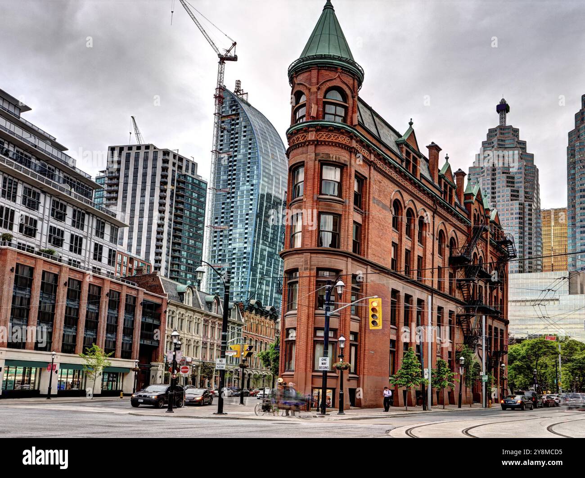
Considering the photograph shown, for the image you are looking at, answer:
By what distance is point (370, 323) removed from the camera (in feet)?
116

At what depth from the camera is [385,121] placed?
53531 millimetres

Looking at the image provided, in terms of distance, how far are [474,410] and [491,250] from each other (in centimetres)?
3391

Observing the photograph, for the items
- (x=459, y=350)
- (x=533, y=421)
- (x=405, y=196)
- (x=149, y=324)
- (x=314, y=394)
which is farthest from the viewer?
(x=149, y=324)

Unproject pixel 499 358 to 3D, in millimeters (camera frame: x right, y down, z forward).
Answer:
(27190, 15736, 77312)

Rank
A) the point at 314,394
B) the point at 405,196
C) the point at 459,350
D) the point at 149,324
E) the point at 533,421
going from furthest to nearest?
the point at 149,324
the point at 459,350
the point at 405,196
the point at 314,394
the point at 533,421

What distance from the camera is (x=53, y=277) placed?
2389 inches

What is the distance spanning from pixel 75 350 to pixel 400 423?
48207 millimetres

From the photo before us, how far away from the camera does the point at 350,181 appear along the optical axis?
1682 inches

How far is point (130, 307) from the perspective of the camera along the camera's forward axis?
74.3 m

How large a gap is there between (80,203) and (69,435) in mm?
68349

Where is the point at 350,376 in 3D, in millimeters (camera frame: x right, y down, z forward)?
(4129, 9773, 41750)

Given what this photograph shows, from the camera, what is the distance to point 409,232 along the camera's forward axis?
53.1m

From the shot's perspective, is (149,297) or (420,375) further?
(149,297)

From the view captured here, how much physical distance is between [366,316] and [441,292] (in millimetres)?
17755

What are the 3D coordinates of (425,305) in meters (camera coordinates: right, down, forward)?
(12.36, 6.21, 54.78)

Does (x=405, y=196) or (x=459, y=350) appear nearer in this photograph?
(x=405, y=196)

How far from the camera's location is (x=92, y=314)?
67000 mm

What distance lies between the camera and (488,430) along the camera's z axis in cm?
2047

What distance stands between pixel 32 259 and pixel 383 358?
3524 centimetres

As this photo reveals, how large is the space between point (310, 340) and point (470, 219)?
35.9 m

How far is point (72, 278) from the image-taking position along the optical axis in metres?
63.6
